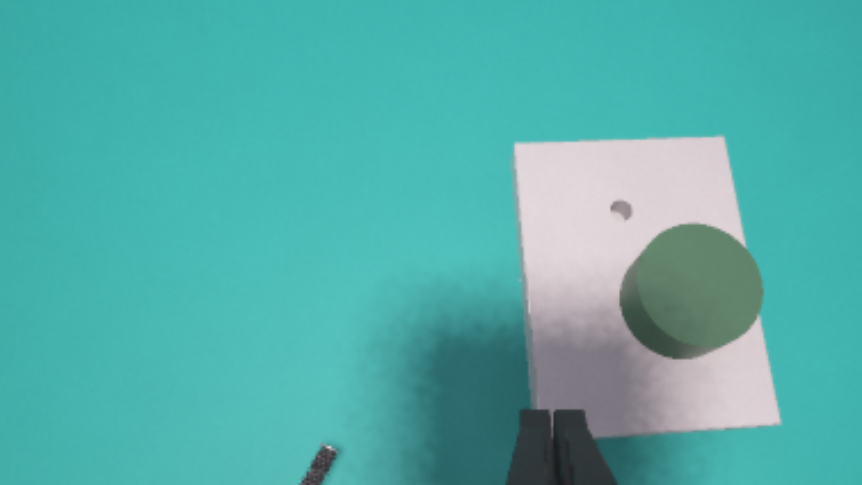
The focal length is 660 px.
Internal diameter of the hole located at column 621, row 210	0.007 meters
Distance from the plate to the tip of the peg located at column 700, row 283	0.019 meters
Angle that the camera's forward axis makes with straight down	19°
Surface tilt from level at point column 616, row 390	0°
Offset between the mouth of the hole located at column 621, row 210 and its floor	0.009 meters
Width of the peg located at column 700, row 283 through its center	0.033 meters
